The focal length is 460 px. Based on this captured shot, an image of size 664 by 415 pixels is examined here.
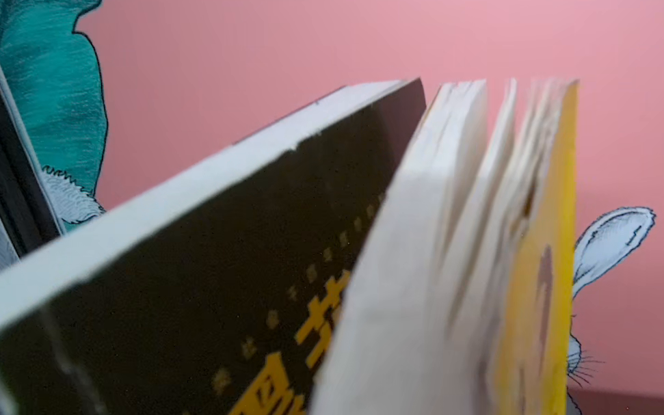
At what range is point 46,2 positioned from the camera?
1.570 feet

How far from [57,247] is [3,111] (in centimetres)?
54.1

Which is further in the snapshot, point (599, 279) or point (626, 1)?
point (599, 279)

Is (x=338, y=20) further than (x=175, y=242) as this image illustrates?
Yes

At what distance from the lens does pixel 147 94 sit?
47.9 centimetres

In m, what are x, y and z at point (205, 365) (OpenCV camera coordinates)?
(-0.020, 0.025, 0.084)

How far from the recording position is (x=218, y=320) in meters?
0.087

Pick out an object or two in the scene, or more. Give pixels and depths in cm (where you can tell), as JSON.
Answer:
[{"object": "black-covered book", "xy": [213, 294], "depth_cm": 8.6}, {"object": "yellow book", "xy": [539, 280]}]

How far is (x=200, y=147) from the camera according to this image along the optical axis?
480 millimetres

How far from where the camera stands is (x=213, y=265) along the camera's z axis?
8.7 centimetres

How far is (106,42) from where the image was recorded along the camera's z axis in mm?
472

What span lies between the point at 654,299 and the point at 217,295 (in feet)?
1.363

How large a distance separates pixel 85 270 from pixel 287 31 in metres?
0.363

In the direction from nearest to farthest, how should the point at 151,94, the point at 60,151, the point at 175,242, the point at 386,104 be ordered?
the point at 175,242 < the point at 386,104 < the point at 151,94 < the point at 60,151

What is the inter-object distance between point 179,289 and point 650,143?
0.369 meters

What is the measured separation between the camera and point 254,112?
44.4 cm

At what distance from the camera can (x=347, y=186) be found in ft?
0.404

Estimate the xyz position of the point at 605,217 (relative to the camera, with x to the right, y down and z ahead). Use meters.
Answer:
(0.234, 0.009, 0.353)
